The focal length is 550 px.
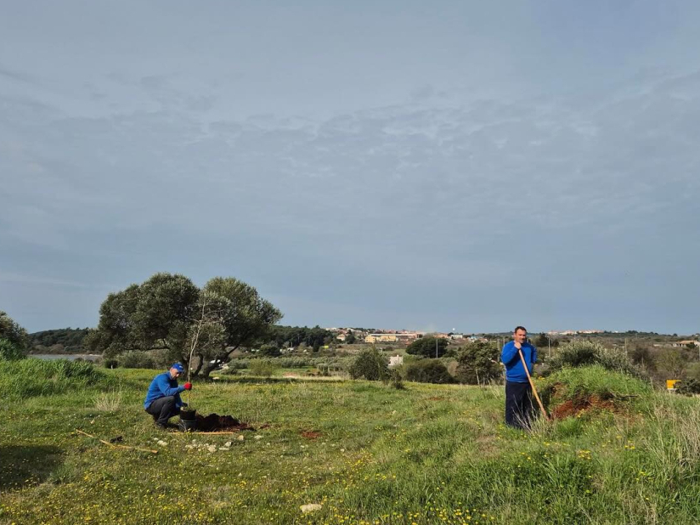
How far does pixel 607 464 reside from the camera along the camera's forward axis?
243 inches

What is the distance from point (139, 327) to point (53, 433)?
24.1 metres

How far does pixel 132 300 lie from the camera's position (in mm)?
36273

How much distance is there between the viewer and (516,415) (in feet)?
32.2

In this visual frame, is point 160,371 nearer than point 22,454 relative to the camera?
No

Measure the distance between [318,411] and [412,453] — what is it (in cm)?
819

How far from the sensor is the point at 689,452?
248 inches

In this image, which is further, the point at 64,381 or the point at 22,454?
the point at 64,381

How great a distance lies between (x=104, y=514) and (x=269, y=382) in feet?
70.6

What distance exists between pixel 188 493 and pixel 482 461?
155 inches

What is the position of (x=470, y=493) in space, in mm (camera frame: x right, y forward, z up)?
(1391, 6294, -2668)

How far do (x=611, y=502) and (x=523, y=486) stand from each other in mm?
977

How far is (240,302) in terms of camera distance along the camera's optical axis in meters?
39.5

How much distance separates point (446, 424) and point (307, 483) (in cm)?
369

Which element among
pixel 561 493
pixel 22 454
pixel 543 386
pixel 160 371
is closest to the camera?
pixel 561 493

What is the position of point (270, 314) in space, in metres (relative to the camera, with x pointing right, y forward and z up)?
(-5.58, 39.92, -3.74)

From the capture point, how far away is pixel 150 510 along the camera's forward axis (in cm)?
681

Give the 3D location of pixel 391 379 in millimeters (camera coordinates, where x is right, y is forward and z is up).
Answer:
(2150, 28431, -6039)

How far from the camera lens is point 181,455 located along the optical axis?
10.3m

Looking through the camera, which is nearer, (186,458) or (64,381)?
(186,458)

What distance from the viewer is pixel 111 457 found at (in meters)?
9.91

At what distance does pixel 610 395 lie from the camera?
10.6 meters

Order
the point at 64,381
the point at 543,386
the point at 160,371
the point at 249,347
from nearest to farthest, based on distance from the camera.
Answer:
the point at 543,386 → the point at 64,381 → the point at 160,371 → the point at 249,347
